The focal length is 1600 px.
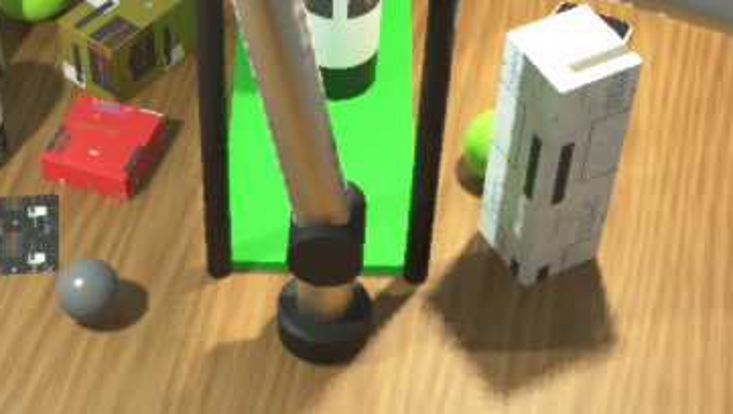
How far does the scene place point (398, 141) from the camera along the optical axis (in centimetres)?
140.5

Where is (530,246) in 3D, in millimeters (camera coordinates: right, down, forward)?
(132, 32, 1277)

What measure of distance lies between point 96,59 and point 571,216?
441 mm

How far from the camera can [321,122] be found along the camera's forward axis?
3.564 ft

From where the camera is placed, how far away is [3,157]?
1.37 meters

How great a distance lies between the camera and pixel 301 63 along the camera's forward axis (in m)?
1.04

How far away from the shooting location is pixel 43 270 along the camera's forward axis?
130.1 cm

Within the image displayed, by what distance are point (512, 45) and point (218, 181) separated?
24.5cm

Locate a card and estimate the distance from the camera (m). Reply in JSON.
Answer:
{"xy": [25, 234], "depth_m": 1.327}

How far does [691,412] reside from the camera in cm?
123.5

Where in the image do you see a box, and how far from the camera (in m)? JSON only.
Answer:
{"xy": [128, 33], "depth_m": 1.395}

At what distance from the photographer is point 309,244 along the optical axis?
115.1cm

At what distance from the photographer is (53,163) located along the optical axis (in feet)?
4.43

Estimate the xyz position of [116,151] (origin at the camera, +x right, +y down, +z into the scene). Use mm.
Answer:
(-213, -47, 1361)
